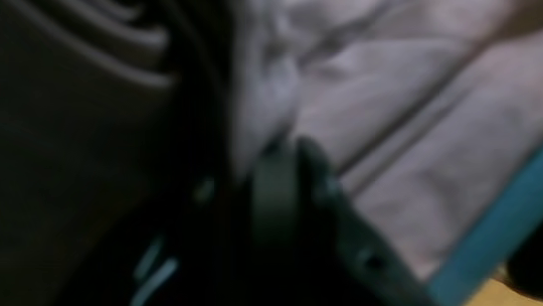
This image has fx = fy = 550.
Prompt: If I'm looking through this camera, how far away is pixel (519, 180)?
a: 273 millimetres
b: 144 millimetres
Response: a

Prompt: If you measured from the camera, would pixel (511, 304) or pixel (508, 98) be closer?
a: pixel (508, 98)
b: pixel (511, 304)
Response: a

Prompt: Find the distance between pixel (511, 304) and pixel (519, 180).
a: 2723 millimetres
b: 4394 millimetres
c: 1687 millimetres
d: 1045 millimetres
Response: d

